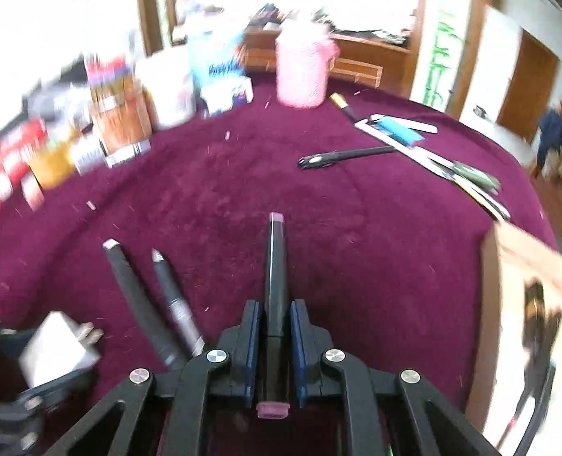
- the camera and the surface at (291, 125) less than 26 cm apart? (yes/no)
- No
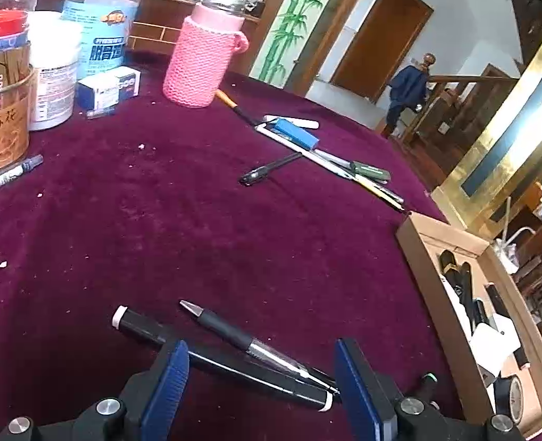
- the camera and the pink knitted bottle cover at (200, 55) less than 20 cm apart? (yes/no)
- No
